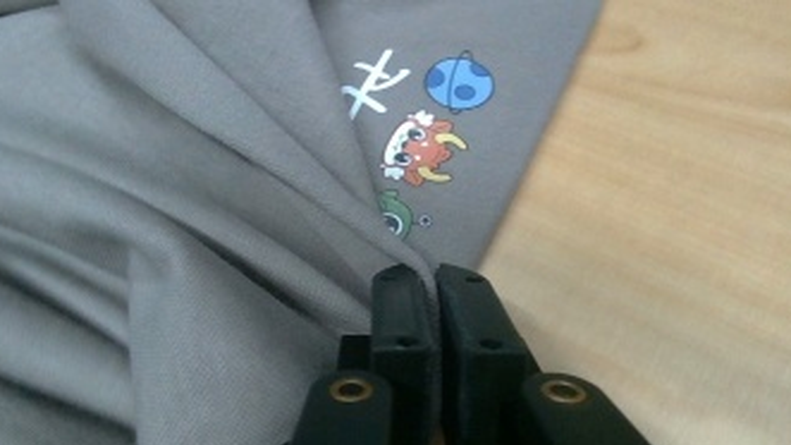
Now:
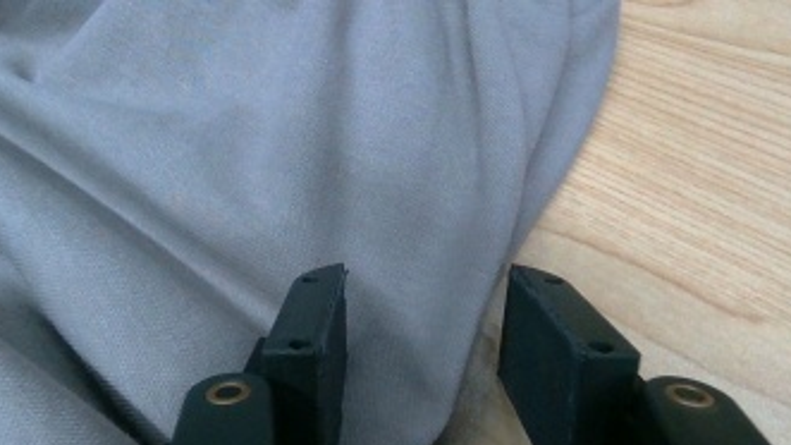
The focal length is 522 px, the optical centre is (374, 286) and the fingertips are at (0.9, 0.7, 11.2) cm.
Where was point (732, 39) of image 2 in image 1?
[684, 85]
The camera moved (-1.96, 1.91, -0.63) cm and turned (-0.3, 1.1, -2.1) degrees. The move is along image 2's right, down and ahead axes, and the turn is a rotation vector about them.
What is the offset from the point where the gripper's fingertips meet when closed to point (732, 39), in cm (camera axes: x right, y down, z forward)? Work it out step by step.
Same point in image 1: (684, 85)
Lens distortion: small
Corrected for the turn = (684, 85) rotated by (0.3, -1.1, 2.1) degrees = (678, 95)
Shift in y = 95 − 39 = 56 px
Pixels from centre = 95 − 286 = -191 px
Depth = (focal length × move down − pixels from centre × move ahead) / shift = (522 × 1.91 − (-191) × (-0.63)) / 56 = (997.02 − 120.33) / 56 = 876.69 / 56 = 15.7 cm
Right of the camera ≈ 10.9 cm
Down from the camera ≈ -7.5 cm
Offset = (right, down, depth) − fingertips = (10.9, -7.5, 15.7) − (0.9, 0.7, 11.2) = (10.0, -8.2, 4.5) cm
Would closing now pinch that exact spot? no
